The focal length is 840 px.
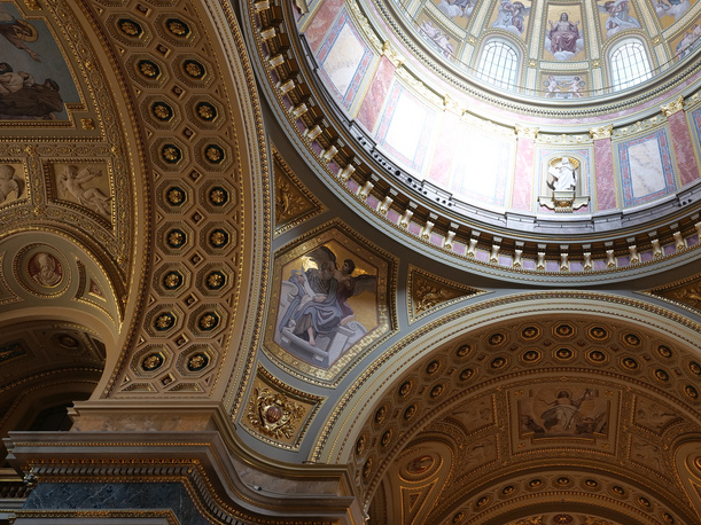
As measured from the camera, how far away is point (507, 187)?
19.4m

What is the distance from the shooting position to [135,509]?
41.9 feet

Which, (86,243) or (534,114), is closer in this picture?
(86,243)

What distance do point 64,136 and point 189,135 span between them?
2053 millimetres

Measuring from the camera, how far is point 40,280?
16.5m

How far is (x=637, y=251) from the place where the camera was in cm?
1642

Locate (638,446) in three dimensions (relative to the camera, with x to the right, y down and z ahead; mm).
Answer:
(6807, 4384, 18836)

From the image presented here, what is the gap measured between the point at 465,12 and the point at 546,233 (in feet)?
26.9

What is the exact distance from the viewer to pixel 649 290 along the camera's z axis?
1614cm

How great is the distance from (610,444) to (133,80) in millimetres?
12879

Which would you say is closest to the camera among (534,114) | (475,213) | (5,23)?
(5,23)

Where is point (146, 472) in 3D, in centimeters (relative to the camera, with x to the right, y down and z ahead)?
(-272, 301, 1316)

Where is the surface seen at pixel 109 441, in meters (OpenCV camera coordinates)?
(-3.24, 2.57, 13.32)

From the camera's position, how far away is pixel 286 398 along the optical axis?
15.6 m

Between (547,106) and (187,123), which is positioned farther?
(547,106)

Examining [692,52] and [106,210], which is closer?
[106,210]

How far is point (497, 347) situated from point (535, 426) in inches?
132

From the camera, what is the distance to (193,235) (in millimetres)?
15265

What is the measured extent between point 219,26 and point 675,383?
10862mm

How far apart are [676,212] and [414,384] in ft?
20.9

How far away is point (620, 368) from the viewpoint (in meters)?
17.2

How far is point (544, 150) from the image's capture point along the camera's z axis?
1994 cm

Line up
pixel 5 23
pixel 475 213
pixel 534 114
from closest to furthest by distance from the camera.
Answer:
pixel 5 23 < pixel 475 213 < pixel 534 114
